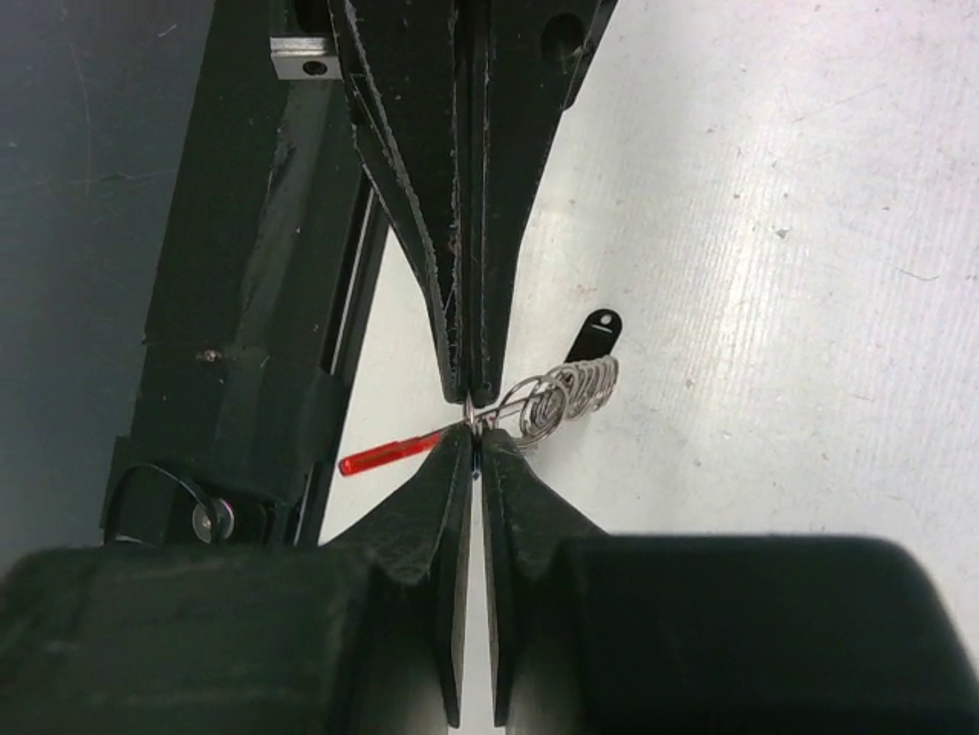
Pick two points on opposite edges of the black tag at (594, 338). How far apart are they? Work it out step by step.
Actual size ≈ 2.1 cm
Endpoints: (580, 331), (613, 348)
Apparent size = √((613 − 580)² + (348 − 331)²) = 37 px
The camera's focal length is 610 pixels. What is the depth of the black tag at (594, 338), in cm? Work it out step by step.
Depth = focal length × actual size / apparent size = 610 × 2.1 / 37 = 34.6 cm
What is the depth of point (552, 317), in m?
0.347
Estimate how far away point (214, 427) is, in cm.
39.4
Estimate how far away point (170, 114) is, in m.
0.410
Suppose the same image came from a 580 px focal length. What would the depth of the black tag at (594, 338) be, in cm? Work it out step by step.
Depth = focal length × actual size / apparent size = 580 × 2.1 / 37 = 32.9 cm
